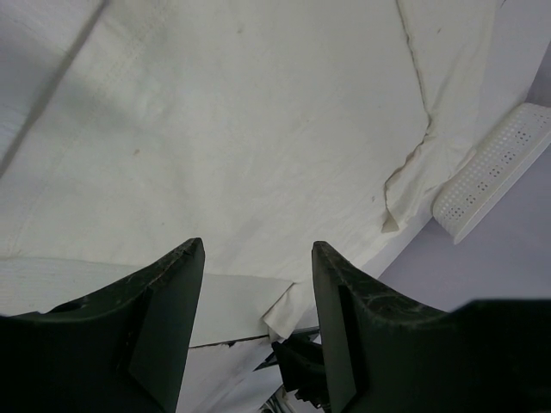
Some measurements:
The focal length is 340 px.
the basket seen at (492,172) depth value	28 inches
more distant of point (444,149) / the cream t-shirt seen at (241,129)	point (444,149)
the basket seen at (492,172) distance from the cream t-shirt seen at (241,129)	27 inches
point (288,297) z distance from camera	20 inches
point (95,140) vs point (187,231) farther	point (187,231)
